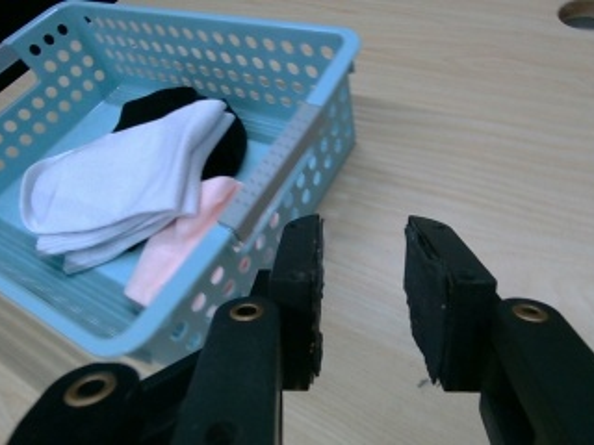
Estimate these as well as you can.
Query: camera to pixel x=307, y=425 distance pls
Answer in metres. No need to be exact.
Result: 0.20 m
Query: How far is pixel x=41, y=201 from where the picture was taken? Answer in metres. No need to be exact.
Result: 0.30 m
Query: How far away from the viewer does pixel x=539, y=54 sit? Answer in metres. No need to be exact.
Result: 0.30 m
